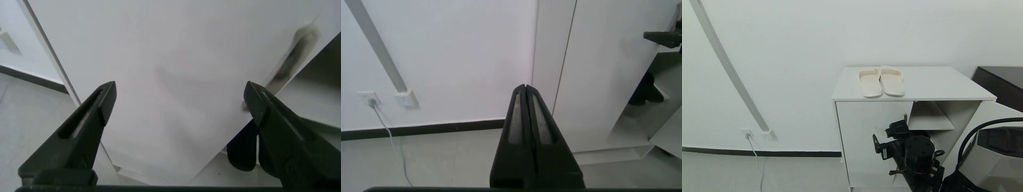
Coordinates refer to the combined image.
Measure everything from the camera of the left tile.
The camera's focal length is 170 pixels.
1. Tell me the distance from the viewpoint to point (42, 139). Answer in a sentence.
The distance from the camera to point (42, 139) is 64.6cm.
